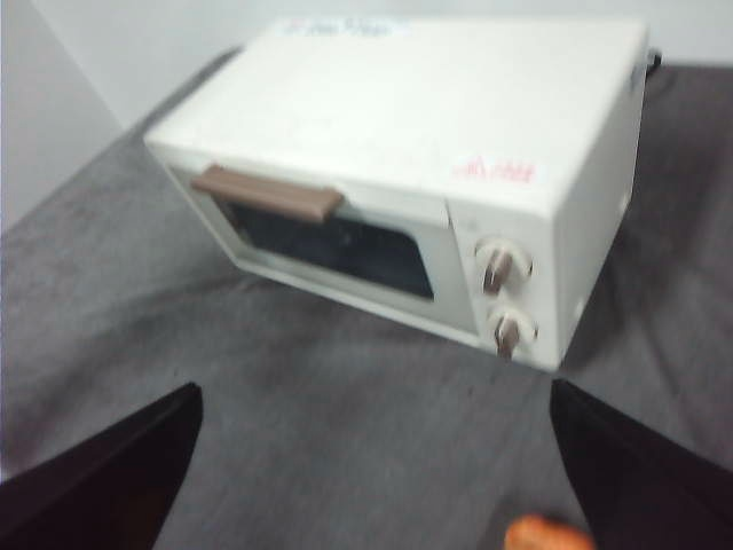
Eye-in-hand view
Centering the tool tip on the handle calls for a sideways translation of 58 mm left.
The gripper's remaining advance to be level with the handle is 250 mm.
